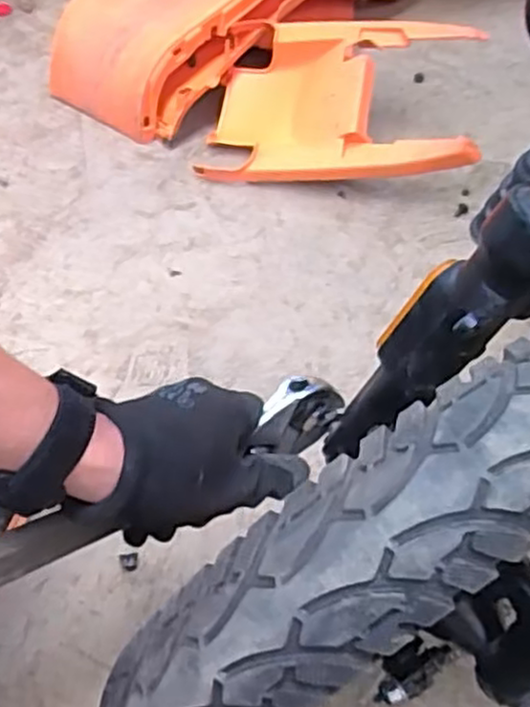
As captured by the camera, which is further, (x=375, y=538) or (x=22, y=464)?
(x=22, y=464)

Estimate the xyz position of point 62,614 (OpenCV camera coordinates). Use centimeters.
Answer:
(-16.5, 20.9, 61.3)

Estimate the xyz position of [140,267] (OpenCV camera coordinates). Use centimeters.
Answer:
(-15.2, -10.6, 86.3)

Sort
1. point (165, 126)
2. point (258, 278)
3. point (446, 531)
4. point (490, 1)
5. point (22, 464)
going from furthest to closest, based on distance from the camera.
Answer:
point (490, 1), point (165, 126), point (258, 278), point (22, 464), point (446, 531)

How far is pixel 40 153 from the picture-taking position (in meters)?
1.02

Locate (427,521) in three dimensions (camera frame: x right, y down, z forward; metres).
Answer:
(0.053, 0.054, 0.248)

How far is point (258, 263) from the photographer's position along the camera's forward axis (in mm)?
862

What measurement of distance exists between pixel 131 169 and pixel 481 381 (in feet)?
2.63

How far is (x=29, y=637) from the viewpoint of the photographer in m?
0.60

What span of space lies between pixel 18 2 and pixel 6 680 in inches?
48.41

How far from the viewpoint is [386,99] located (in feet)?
3.57

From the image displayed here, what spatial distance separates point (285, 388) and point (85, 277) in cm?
48.3

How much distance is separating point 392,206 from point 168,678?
0.74m

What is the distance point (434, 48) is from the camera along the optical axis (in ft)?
3.74

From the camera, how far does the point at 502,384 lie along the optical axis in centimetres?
27.1

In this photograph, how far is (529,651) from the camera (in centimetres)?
38.3

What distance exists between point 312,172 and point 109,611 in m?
0.56

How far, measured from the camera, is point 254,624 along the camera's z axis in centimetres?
26.0

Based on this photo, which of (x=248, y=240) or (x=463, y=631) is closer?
(x=463, y=631)

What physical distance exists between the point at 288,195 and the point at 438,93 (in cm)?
33.8

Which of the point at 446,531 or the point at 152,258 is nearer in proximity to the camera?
the point at 446,531

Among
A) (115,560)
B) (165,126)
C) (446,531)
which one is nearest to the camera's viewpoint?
(446,531)

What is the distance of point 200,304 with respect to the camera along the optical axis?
2.685ft
